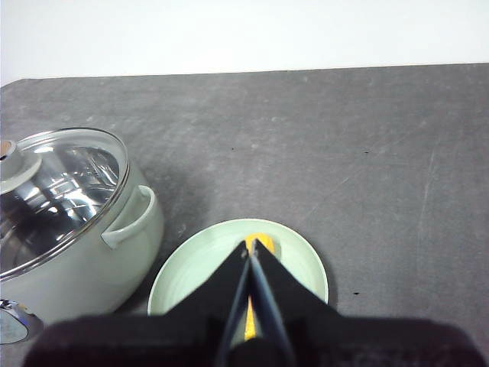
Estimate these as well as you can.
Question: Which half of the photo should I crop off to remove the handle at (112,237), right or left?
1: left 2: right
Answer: 1

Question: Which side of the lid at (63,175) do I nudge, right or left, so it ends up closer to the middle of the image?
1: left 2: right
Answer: 1

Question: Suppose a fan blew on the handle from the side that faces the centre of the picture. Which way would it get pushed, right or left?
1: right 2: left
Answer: 2

